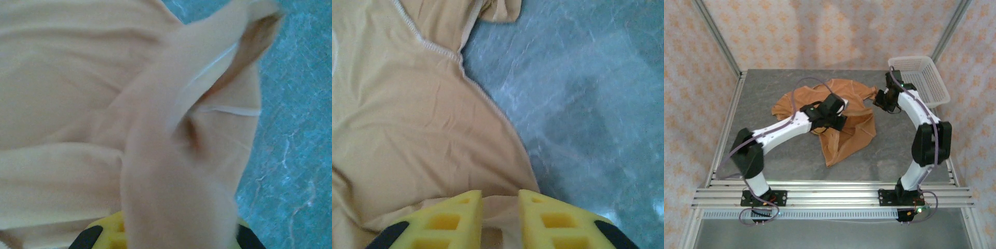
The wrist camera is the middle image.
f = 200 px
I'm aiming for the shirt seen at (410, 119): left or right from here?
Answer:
left
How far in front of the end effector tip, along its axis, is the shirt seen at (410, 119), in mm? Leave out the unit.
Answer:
169
